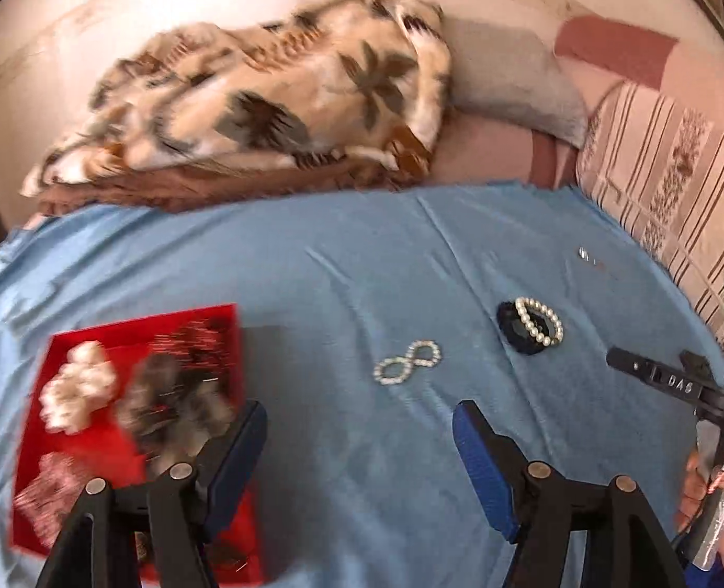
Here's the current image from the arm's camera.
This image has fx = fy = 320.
[request] So how far away from us is the spot at pixel (x=348, y=233) in this picture? Round it. Tell me briefly.
[reply] The distance between the lens and the spot at pixel (x=348, y=233) is 17 inches.
[request] Quick one: depth of the spot at pixel (x=263, y=216)? Round it. Tell me briefly.
[reply] The spot at pixel (x=263, y=216) sits 18 inches from the camera.
[request] what is distance of the spot at pixel (x=217, y=557) to the camera
Round it. Tell me briefly.
[reply] The spot at pixel (x=217, y=557) has a depth from the camera of 5 inches.
[request] From the camera, how far is the spot at pixel (x=133, y=475)? Round it. Tell me briefly.
[reply] The camera is separated from the spot at pixel (x=133, y=475) by 7 inches.
[request] What's the depth of the spot at pixel (x=466, y=553) in this frame? Round it. Tell me briefly.
[reply] The spot at pixel (x=466, y=553) is at a depth of 6 inches.
[request] i need the depth for the spot at pixel (x=540, y=299)
Round it. Tell me briefly.
[reply] Looking through the camera, the spot at pixel (x=540, y=299) is about 14 inches away.
[request] is the camera less than 1.1 inches away from the spot at pixel (x=225, y=487)
Return a boolean.
[reply] false
